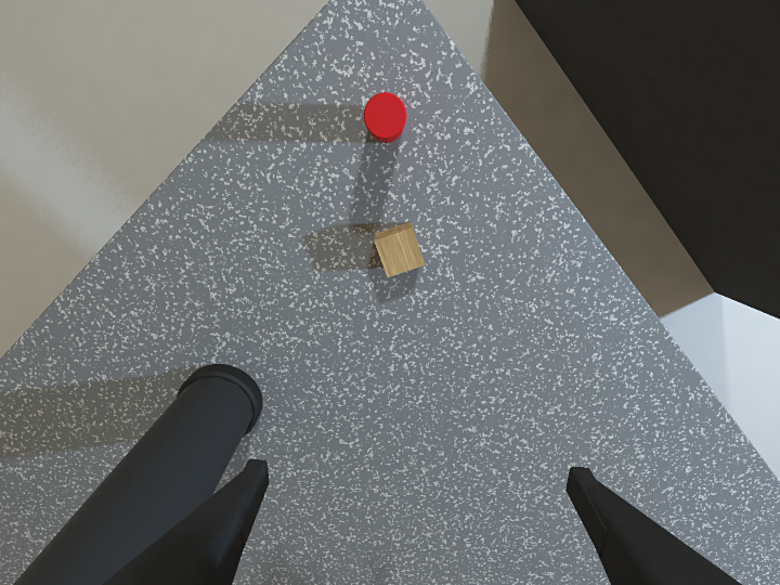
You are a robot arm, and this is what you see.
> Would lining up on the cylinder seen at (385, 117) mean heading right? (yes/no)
no
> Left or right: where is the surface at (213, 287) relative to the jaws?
left
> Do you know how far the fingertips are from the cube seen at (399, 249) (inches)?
10.3 in
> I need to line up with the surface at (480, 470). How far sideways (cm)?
right: 9.7 cm
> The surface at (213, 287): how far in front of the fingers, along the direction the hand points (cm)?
29.8 cm
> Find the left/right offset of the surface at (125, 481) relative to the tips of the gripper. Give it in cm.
left: 19.9 cm
